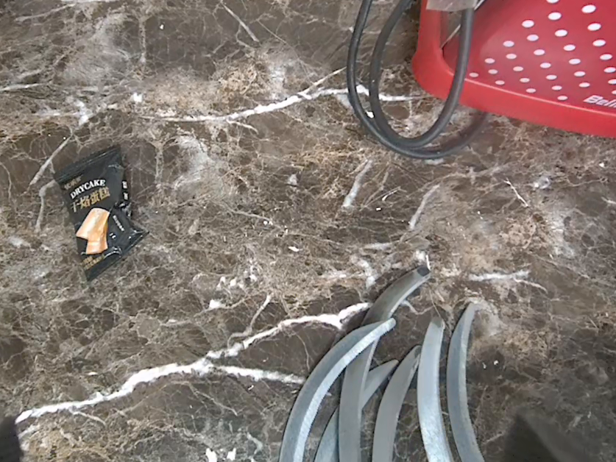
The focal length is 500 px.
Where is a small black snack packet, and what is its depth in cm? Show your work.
Position in the image: (95, 178)
Edges: (86, 156), (117, 261)
Apparent span = √((117 - 86)² + (261 - 156)²) = 109 px
Actual span ≈ 7.7 cm
Depth = focal length × actual span / apparent span = 500 × 7.7 / 109 = 35.3 cm
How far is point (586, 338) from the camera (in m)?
0.373
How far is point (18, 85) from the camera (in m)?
0.393
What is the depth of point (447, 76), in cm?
37.7
